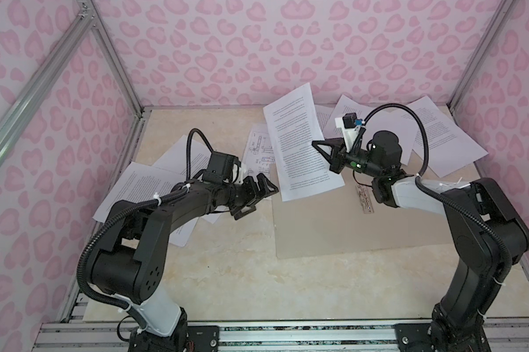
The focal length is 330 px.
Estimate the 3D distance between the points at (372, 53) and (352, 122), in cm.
41.5
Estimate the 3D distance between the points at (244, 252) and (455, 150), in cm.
76.6
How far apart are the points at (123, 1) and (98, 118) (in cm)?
36.2
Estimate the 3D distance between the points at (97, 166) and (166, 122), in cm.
27.0
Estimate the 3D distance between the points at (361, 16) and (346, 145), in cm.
43.8
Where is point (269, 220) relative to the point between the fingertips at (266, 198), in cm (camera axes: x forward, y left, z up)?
1.9, -0.8, -6.6
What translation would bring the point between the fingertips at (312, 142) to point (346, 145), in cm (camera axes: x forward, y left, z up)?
-7.8, -7.4, -0.6
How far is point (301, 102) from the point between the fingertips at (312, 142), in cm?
11.5
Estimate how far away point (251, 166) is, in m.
1.067
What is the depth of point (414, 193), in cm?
66.0
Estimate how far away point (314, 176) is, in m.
0.903
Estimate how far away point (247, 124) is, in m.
1.187
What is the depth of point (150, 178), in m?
1.040
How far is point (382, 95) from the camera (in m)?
1.240
